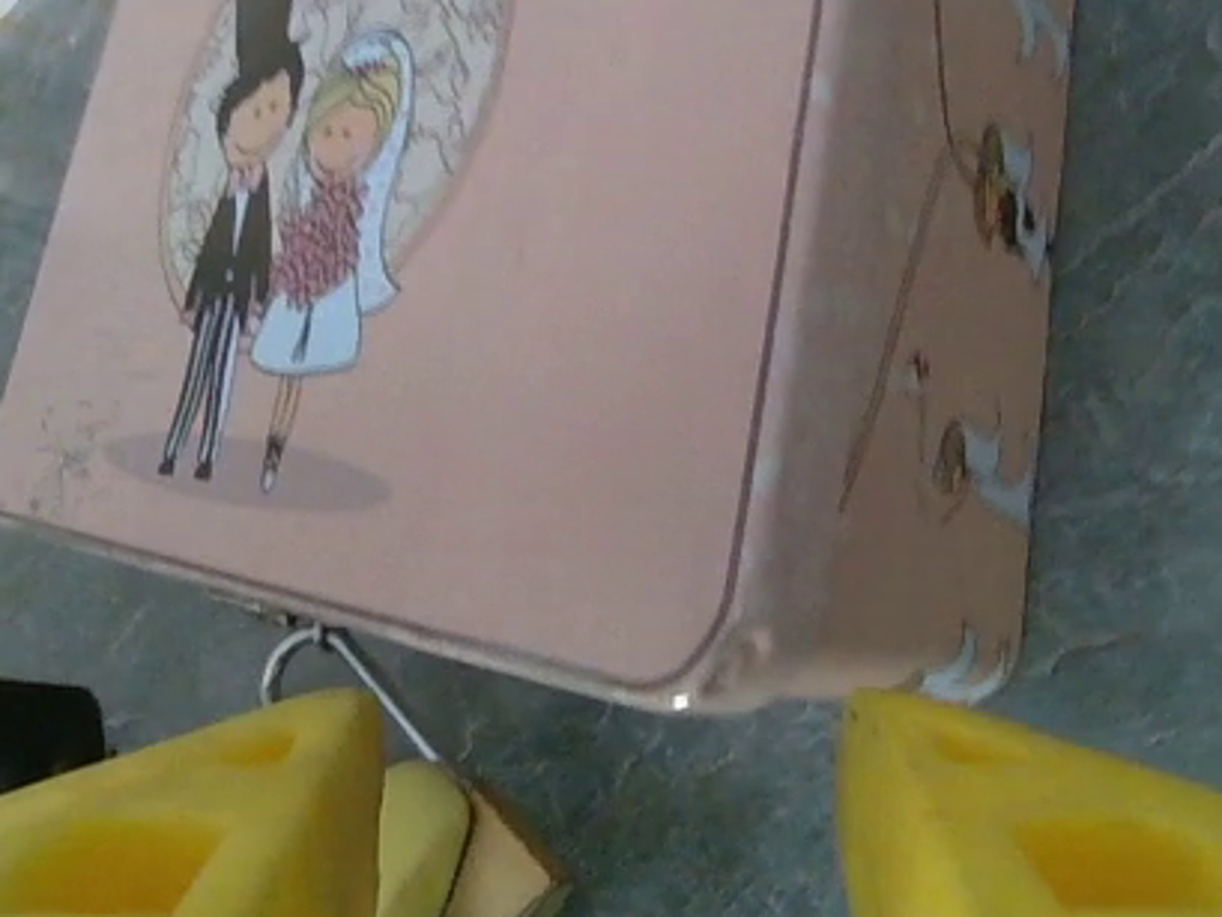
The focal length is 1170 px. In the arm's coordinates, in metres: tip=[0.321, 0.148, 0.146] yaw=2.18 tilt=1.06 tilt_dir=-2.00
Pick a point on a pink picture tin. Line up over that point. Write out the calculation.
Pink picture tin: at (536, 198)
Spot straight below the gripper: (1167, 767)
Offset right in the image ≈ -0.054 m
Offset up in the image ≈ 0.085 m
Image right, in the arm's axes = (cos(yaw), sin(yaw)) = (cos(2.18), sin(2.18)) = (-0.572, 0.820)
Image up, in the arm's axes = (-sin(yaw), cos(yaw)) = (-0.820, -0.572)
Move = offset right · image right + offset up · image up = -0.054 · (-0.572, 0.820) + 0.085 · (-0.820, -0.572) = (-0.039, -0.093) m
Target = tip + move = (0.321, 0.148) + (-0.039, -0.093) = (0.282, 0.055) m
Length of the move = √((-0.039)² + (-0.093)²) = 0.101 m
Lined up already (within 0.02 m)? 0.101 ≥ 0.02, so no
